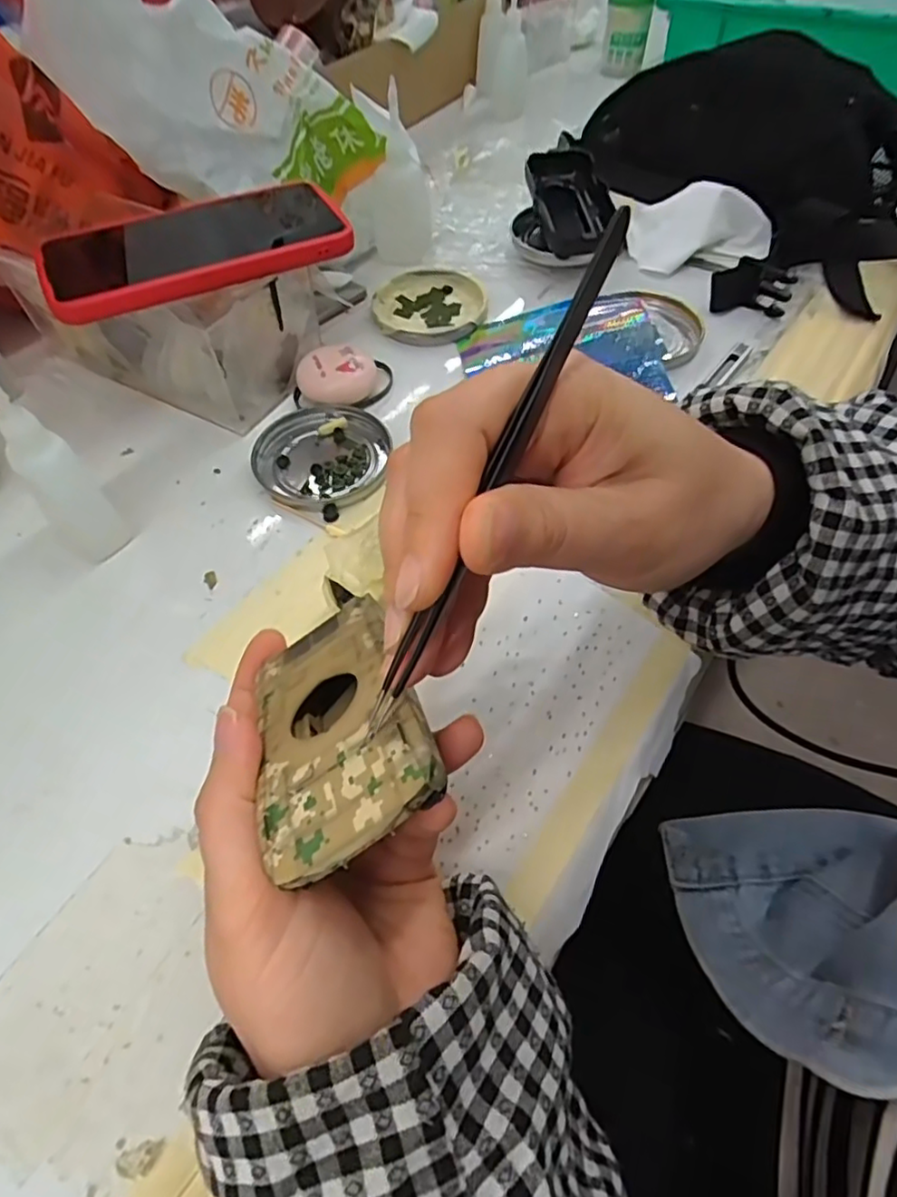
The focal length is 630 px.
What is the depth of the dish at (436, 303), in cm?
45.6
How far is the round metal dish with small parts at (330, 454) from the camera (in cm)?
37.1
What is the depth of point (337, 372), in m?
0.39
